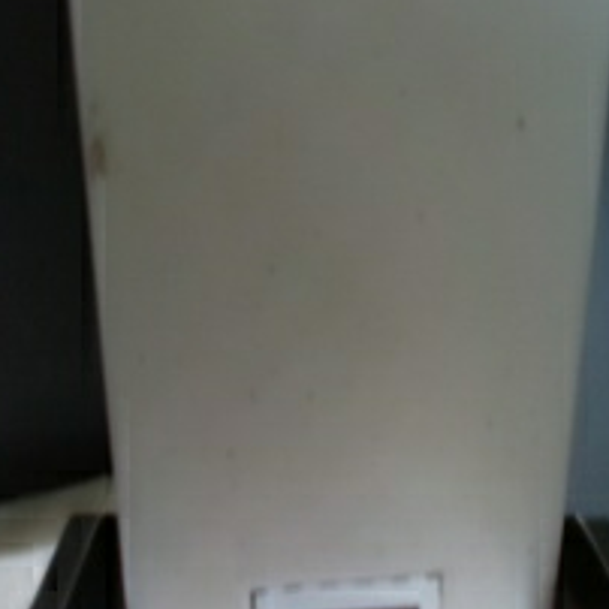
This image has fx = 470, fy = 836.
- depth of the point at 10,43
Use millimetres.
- Around 211 millimetres.
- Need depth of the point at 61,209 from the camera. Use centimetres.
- I'd estimate 22.5 centimetres.
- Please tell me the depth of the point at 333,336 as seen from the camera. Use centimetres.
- That's 6.6 centimetres.
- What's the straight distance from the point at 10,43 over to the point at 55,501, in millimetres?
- The distance is about 128 millimetres.
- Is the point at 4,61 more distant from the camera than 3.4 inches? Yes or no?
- Yes
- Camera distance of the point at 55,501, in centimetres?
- 24.8 centimetres from the camera.
